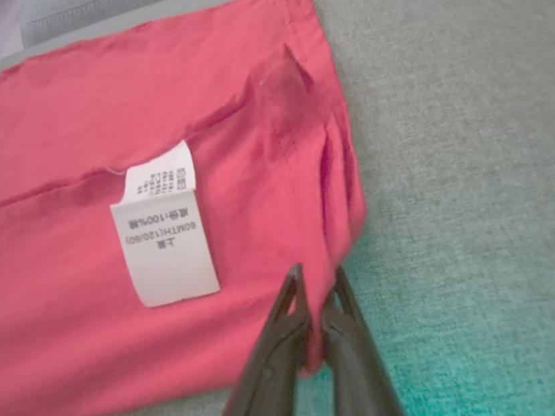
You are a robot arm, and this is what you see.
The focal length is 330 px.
Operator: the point at (x=126, y=1) or the point at (x=238, y=294) nearer to camera
Robot: point at (x=238, y=294)
Operator: What's the camera depth reading for the point at (x=441, y=123) (centimeters)? Round it. Number only.
Robot: 13
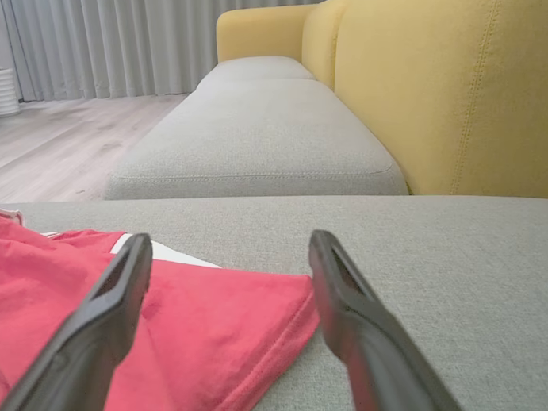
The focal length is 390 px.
Operator: the point at (x=461, y=303) or the point at (x=251, y=42) nearer to camera
Robot: point at (x=461, y=303)
Operator: What's the camera depth reading for the point at (x=503, y=349) (centimeters)? Round it. Number only.
Robot: 25
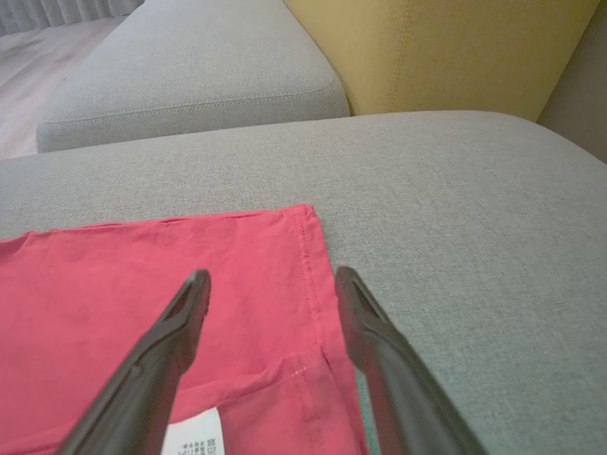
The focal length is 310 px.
Operator: the point at (x=563, y=261) or the point at (x=515, y=209) nearer to camera
Robot: point at (x=563, y=261)
Operator: What's the camera depth reading for the point at (x=329, y=428) (centimeters)? Round it. Number only.
Robot: 13
